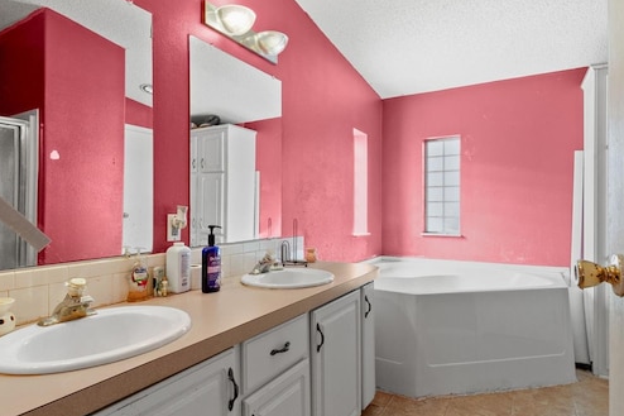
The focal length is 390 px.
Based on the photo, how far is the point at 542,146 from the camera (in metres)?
3.65

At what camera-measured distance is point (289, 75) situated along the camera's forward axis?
2.57 m

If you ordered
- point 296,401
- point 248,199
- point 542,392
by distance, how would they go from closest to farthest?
1. point 296,401
2. point 248,199
3. point 542,392

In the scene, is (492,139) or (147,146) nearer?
(147,146)

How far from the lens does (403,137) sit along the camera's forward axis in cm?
422

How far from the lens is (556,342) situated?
8.79ft

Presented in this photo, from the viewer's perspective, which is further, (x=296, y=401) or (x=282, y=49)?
(x=282, y=49)

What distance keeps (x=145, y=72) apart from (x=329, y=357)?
4.57 feet

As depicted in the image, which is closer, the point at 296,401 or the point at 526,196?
the point at 296,401

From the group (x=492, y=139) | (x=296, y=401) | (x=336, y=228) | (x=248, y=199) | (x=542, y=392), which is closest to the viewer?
(x=296, y=401)

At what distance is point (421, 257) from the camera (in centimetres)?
408

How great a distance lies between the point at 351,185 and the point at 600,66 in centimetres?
198

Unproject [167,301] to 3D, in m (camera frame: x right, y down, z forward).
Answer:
(-0.52, 0.33, 1.32)

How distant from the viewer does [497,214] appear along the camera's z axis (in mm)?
3797

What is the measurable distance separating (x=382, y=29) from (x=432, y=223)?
206 cm

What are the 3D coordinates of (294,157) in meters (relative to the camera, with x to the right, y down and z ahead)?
(-0.12, -0.34, 2.62)

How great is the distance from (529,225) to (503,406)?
1850 millimetres

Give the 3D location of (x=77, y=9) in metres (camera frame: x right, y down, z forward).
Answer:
(-0.79, -0.67, 1.28)

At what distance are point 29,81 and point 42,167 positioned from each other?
25 centimetres

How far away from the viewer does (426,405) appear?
2353mm

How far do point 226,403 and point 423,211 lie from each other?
3.42 metres

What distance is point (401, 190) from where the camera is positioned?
422 centimetres

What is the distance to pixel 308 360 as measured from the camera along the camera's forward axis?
1500mm
